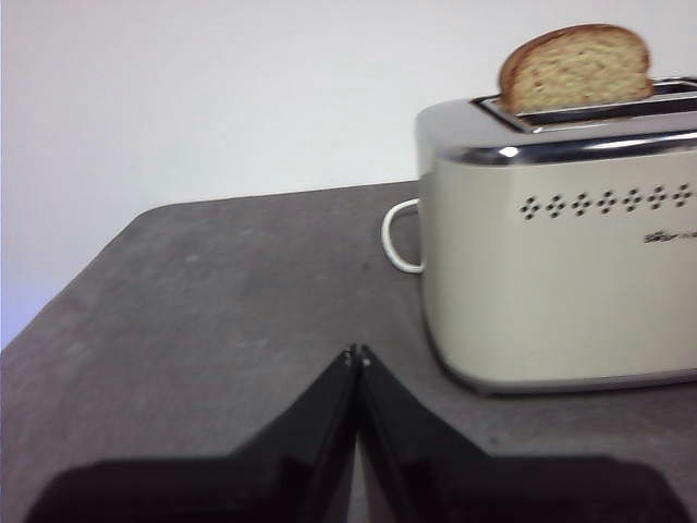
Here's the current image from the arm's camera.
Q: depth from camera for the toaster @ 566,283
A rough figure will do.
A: 289 mm
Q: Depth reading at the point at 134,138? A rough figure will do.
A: 735 mm
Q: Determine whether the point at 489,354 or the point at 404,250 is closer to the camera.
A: the point at 489,354
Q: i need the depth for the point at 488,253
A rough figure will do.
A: 287 mm
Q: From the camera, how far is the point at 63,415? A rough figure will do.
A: 377 mm
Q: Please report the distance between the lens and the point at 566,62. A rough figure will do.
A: 324 mm
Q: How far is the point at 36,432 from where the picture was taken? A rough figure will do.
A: 364 mm
